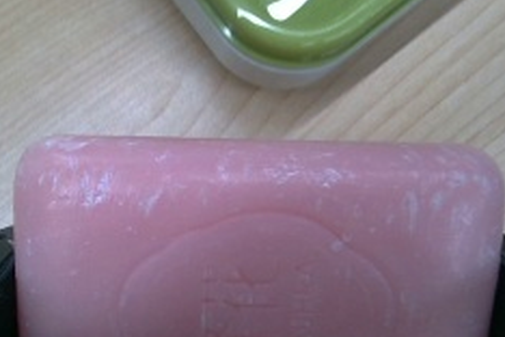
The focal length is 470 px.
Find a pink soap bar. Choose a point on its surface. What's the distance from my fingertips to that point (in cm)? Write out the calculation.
Where the fingertips would meet: at (232, 271), depth ≈ 11.4 cm
Pink soap bar: at (257, 277), depth ≈ 7.1 cm
Ahead = object depth - fingertip depth = 7.1 - 11.4 = -4.3 cm
Right of the fingertips ≈ 0.0 cm
Down from the fingertips ≈ -0.2 cm
Straight-line distance = sqrt(ahead^2 + right^2 + down^2) = sqrt((-4.3)^2 + 0.0^2 + (-0.2)^2) = 4.3 cm
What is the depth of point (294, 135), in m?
0.143
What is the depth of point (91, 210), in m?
0.071
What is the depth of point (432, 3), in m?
0.139
